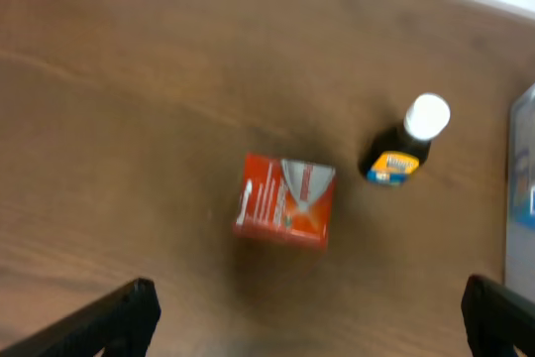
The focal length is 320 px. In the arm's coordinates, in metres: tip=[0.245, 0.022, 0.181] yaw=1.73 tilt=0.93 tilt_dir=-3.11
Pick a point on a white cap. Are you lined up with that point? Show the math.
White cap: at (426, 119)
Spot straight below the gripper: (262, 322)
Gap right in the image ≈ 0.110 m
Gap up in the image ≈ 0.139 m
Image right, in the arm's axes = (cos(yaw), sin(yaw)) = (cos(1.73), sin(1.73)) = (-0.159, 0.987)
Image up, in the arm's axes = (-sin(yaw), cos(yaw)) = (-0.987, -0.159)
Move = gap right × image right + gap up × image up = 0.110 × (-0.159, 0.987) + 0.139 × (-0.987, -0.159) = (-0.155, 0.086) m
Goal = tip + move = (0.245, 0.022) + (-0.155, 0.086) = (0.090, 0.108) m
Length of the move = √((-0.155)² + 0.086²) = 0.177 m
Lined up (within 0.02 m)? 0.177 ≥ 0.02, so no
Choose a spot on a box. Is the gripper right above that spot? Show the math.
Box: at (287, 186)
Spot straight below the gripper: (262, 322)
Gap right in the image ≈ 0.013 m
Gap up in the image ≈ 0.108 m
Image right, in the arm's axes = (cos(yaw), sin(yaw)) = (cos(1.73), sin(1.73)) = (-0.159, 0.987)
Image up, in the arm's axes = (-sin(yaw), cos(yaw)) = (-0.987, -0.159)
Move = gap right × image right + gap up × image up = 0.013 × (-0.159, 0.987) + 0.108 × (-0.987, -0.159) = (-0.109, -0.004) m
Goal = tip + move = (0.245, 0.022) + (-0.109, -0.004) = (0.136, 0.018) m
Length of the move = √((-0.109)² + (-0.004)²) = 0.109 m
Lined up (within 0.02 m)? 0.109 ≥ 0.02, so no
